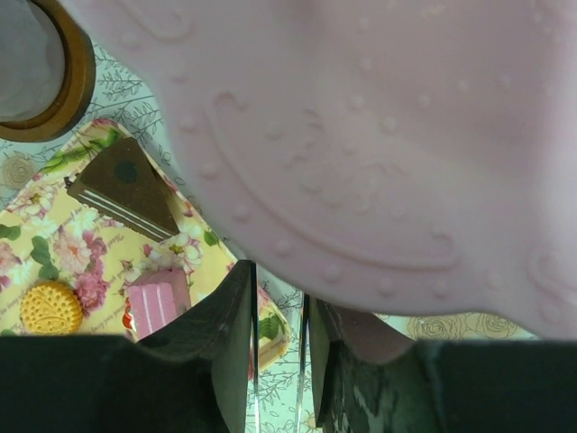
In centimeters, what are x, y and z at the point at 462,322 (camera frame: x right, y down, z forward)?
(12.3, 7.5, 27.4)

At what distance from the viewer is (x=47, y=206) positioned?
0.964ft

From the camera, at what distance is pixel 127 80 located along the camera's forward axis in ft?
0.89

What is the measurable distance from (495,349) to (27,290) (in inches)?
14.16

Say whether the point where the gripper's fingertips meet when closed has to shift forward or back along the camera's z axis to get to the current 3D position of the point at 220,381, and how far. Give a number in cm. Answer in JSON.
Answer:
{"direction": "back", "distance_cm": 7.8}

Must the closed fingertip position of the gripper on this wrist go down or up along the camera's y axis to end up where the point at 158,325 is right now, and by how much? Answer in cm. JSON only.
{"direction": "down", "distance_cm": 5.6}

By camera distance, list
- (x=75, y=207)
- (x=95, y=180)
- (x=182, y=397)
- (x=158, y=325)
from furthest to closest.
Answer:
(x=75, y=207), (x=158, y=325), (x=95, y=180), (x=182, y=397)

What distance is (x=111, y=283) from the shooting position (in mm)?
297

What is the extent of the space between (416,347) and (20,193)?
321 mm

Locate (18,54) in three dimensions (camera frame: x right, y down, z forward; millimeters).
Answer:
(-155, -93, 221)

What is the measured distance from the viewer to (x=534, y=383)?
0.103 feet

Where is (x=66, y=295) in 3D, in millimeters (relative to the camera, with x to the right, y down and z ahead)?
(-169, 60, 291)

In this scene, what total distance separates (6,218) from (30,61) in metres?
0.13

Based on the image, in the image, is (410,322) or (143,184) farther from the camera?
(410,322)

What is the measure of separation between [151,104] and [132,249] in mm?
107

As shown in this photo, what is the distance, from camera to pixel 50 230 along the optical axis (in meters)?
0.30

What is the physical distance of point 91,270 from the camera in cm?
29.7

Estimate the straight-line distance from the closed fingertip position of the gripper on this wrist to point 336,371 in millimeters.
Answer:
79

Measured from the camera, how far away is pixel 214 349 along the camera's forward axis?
6.7 centimetres

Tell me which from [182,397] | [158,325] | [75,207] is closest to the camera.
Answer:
[182,397]

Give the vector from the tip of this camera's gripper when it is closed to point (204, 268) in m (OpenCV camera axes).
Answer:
(-0.059, 0.018, 0.137)

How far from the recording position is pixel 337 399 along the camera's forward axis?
6.9cm

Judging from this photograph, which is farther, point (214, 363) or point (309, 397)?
point (309, 397)

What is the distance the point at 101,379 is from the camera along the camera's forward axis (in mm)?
33

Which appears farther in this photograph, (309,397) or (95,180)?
(309,397)

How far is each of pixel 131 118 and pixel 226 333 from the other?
240mm

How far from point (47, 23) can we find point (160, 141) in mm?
101
